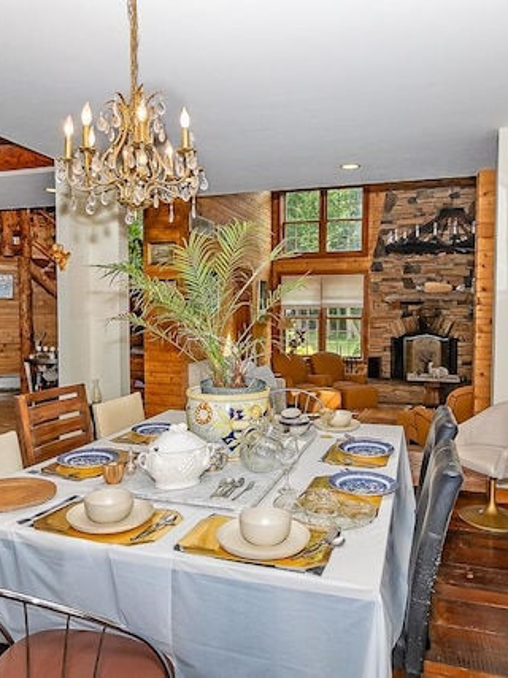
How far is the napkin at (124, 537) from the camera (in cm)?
138.8
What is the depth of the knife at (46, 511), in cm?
152.1
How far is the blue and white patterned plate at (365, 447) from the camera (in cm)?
217.4
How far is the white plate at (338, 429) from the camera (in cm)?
256.4
